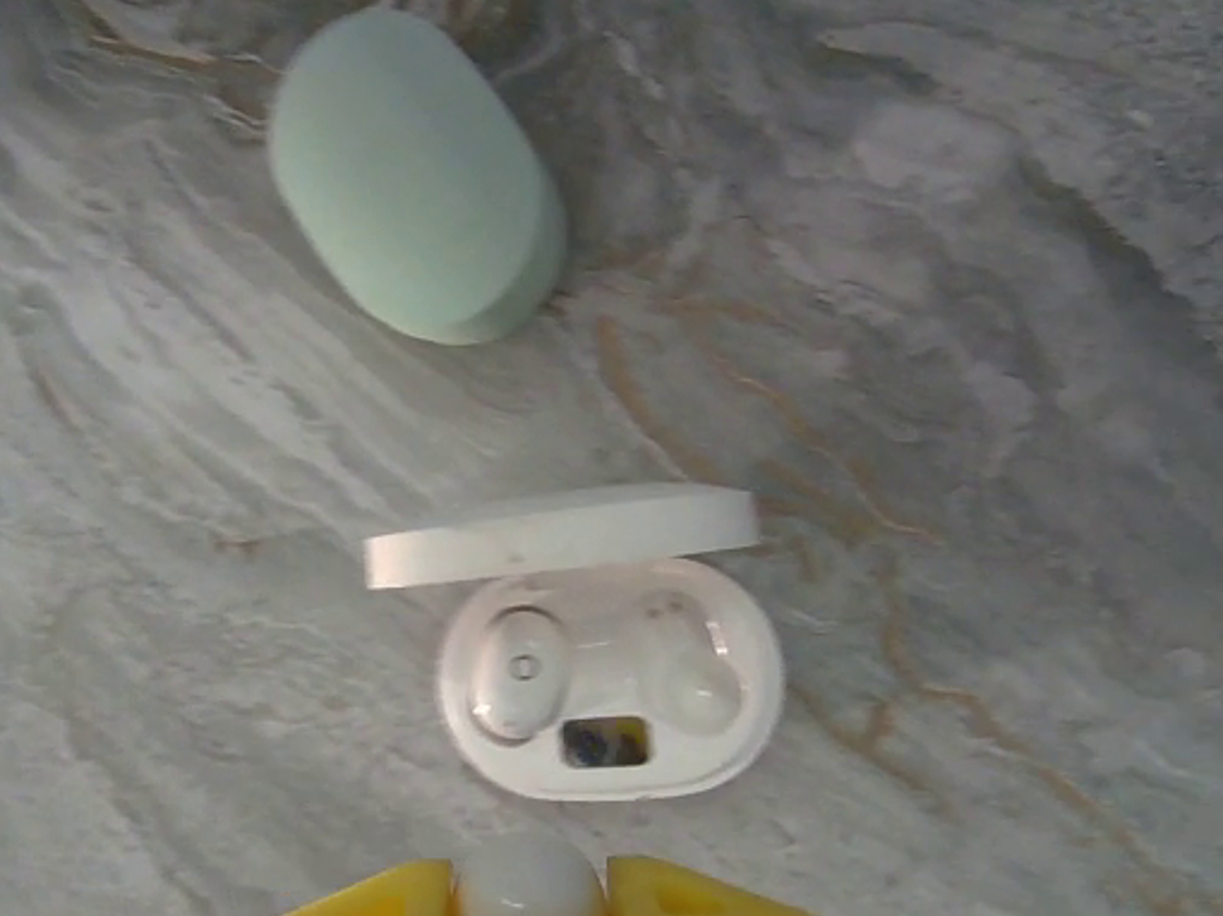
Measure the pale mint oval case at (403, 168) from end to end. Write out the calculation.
Real size ≈ 6.2 cm
Opposite edges: (312, 37), (514, 328)
Size in pixels = √((514 − 312)² + (328 − 37)²) = 354 px
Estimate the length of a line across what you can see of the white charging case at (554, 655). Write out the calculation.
Real size ≈ 5.9 cm
Opposite edges: (436, 675), (768, 620)
Size in pixels = √((768 − 436)² + (675 − 620)²) = 337 px
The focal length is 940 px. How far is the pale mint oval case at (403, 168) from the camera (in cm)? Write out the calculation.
Depth = focal length × real size ÷ size in pixels = 940 × 6.2 ÷ 354 = 16.5 cm
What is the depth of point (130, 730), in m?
0.210
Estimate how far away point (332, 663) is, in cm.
19.3
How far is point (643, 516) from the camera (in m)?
0.121
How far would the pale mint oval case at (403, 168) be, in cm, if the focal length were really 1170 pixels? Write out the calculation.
Depth = focal length × real size ÷ size in pixels = 1170 × 6.2 ÷ 354 = 20.5 cm
